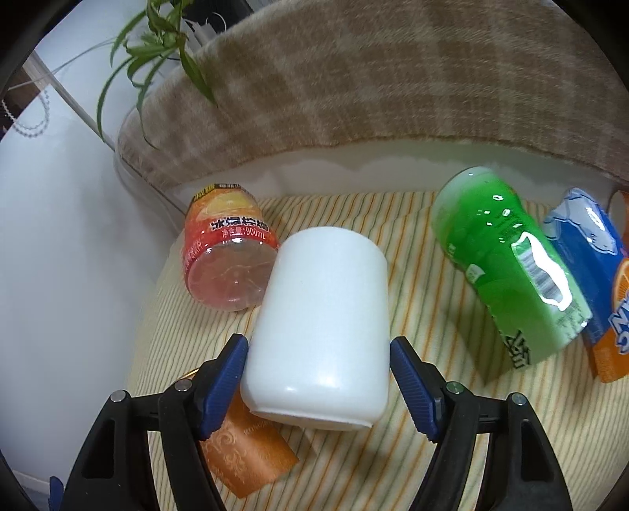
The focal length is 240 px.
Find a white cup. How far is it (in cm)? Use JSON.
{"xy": [317, 359], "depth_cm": 9.0}
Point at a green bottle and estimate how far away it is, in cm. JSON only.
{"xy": [483, 228], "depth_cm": 10.7}
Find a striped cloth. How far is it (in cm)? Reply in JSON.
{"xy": [374, 469], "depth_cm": 11.7}
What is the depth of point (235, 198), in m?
0.20
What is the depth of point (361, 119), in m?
0.15
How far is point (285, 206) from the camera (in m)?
0.27
